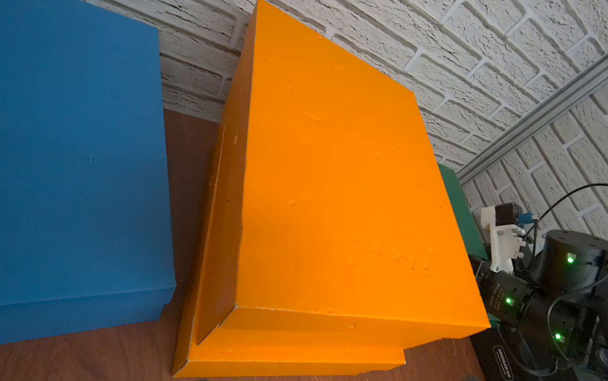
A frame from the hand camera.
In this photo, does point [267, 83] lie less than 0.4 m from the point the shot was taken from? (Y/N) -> Y
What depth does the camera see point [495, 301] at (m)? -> around 0.36 m
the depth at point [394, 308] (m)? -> around 0.22 m
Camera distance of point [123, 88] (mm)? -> around 359 mm
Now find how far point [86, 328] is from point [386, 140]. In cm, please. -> around 37 cm
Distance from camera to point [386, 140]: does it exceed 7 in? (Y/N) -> Y
